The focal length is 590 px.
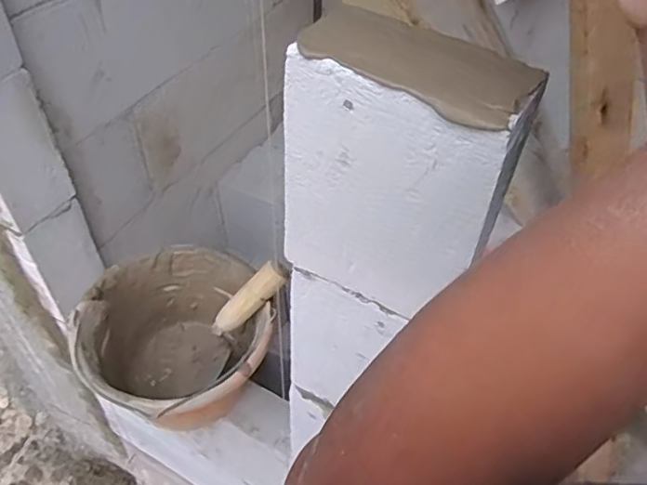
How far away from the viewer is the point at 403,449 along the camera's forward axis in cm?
19.7

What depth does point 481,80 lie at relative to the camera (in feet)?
1.117

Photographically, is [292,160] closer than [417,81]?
No

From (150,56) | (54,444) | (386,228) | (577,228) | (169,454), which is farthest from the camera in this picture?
(54,444)

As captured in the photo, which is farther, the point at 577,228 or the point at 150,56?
the point at 150,56

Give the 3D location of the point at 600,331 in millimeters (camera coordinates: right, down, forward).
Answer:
(85, 27, 182)

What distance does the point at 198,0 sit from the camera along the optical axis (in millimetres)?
1035

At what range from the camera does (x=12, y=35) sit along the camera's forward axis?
696mm

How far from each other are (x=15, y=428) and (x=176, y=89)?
1.041m

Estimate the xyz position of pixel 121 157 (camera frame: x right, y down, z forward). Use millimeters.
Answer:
(-343, -144, 1003)

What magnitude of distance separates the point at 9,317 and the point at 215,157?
1.576 feet

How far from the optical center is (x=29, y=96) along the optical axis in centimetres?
73.2

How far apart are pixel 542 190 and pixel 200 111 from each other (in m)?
0.690

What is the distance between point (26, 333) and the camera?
1095 mm

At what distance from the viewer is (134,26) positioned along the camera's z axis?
92.4 centimetres

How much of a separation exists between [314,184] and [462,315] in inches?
9.69

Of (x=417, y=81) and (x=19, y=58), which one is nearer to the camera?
(x=417, y=81)

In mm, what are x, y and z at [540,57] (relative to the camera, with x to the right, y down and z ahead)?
(433, -370, 1179)

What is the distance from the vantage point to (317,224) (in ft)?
1.500

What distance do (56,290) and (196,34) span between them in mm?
509

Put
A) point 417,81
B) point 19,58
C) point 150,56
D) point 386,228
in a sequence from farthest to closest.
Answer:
point 150,56, point 19,58, point 386,228, point 417,81

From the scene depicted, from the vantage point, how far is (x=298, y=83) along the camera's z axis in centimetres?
37.7

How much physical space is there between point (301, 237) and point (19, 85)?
1.525 feet
